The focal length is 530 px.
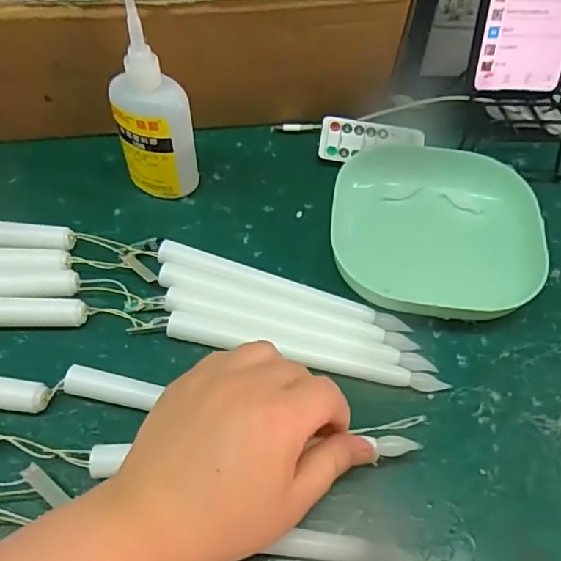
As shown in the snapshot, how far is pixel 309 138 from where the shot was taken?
1.497ft

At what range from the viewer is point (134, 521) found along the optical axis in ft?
0.698

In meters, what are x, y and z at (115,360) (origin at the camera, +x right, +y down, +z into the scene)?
(-0.103, 0.050, 0.333)

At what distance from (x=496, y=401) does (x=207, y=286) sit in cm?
19.6

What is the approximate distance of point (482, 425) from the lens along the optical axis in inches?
12.44

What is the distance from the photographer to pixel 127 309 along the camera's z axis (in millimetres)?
355

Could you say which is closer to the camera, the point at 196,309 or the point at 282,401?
the point at 282,401

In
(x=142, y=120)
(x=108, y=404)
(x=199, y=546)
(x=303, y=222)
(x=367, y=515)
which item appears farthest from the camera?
(x=303, y=222)

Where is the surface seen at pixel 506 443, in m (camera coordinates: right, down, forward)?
(0.133, 0.096, 0.310)

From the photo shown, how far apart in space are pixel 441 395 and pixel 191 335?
15.9 cm

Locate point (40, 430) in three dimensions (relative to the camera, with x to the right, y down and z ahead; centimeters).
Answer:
(-13.9, 8.7, 30.7)

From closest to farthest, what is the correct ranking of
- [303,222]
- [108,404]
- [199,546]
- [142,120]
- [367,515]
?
[199,546], [367,515], [108,404], [142,120], [303,222]

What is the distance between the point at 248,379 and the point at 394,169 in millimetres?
236

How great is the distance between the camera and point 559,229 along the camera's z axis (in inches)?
16.22

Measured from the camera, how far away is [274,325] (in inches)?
13.20

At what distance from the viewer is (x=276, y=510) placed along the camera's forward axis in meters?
0.227

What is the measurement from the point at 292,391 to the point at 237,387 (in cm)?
2.5

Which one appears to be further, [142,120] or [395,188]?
[395,188]

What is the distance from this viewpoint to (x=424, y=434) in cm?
31.2

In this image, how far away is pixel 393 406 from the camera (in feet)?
1.060

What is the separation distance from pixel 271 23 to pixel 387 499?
1.052 ft

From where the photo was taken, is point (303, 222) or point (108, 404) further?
point (303, 222)

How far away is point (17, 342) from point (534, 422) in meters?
0.326
